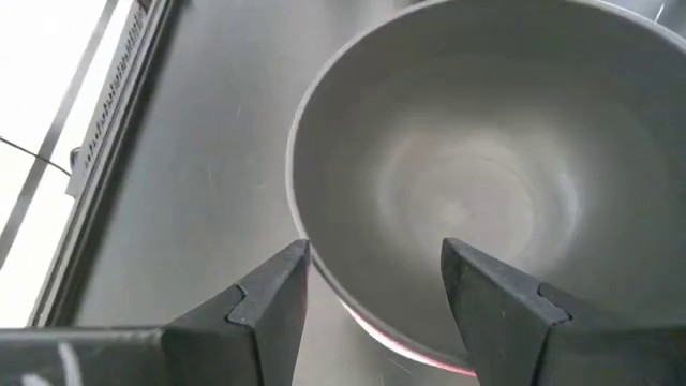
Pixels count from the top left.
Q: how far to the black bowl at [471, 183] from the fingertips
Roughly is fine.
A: 10 centimeters away.
